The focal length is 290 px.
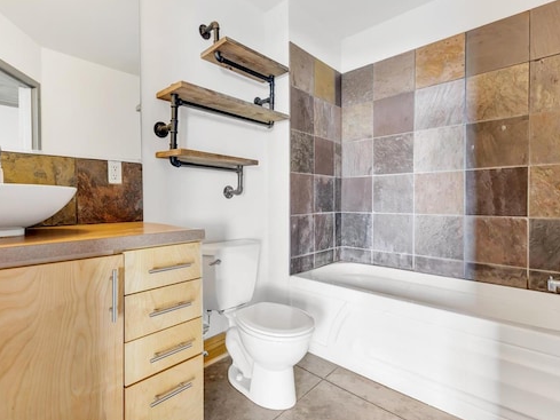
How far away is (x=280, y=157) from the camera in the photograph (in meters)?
2.13

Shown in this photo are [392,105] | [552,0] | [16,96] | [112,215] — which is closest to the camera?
[16,96]

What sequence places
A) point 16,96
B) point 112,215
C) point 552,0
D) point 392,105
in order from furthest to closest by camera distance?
point 392,105 > point 552,0 > point 112,215 > point 16,96

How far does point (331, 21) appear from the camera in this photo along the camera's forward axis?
235 centimetres

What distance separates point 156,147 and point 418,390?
1.88 meters

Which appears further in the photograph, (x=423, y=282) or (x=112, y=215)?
(x=423, y=282)

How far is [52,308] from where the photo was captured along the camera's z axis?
0.73 m

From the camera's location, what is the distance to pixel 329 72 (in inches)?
98.0

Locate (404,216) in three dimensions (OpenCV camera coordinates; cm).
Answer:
(94, 5, 236)

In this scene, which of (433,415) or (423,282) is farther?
(423,282)

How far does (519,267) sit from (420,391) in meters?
1.00

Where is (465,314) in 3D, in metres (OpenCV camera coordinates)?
(0.87, 0.50, 1.50)

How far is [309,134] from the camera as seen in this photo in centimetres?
228

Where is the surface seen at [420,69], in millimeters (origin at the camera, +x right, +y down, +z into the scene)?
(1029, -1047, 2266)

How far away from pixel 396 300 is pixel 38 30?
2165 millimetres

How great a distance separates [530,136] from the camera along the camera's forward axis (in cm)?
189

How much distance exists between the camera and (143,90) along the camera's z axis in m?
1.46

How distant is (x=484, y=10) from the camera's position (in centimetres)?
202

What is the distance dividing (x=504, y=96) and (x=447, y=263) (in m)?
1.13

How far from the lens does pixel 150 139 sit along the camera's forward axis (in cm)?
150

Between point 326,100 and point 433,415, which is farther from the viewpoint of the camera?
point 326,100

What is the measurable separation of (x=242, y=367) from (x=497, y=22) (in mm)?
2646

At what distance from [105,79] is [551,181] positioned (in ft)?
8.13
